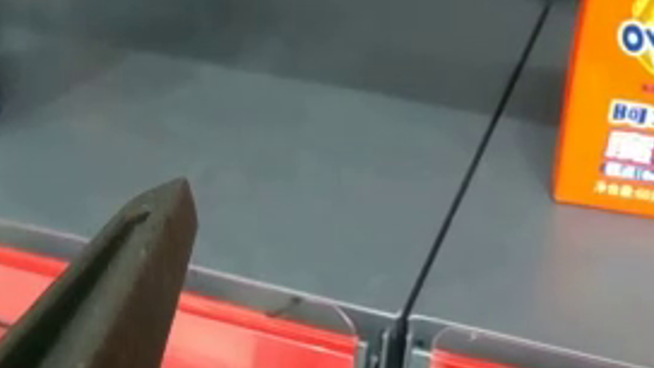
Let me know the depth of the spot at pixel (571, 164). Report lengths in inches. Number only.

10.6

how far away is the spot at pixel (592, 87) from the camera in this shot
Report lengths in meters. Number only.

0.250

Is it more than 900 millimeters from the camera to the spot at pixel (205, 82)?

Nope

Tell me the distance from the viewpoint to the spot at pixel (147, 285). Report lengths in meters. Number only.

0.107

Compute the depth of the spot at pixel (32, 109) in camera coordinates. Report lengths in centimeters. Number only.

35.6

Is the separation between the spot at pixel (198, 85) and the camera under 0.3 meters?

Nope

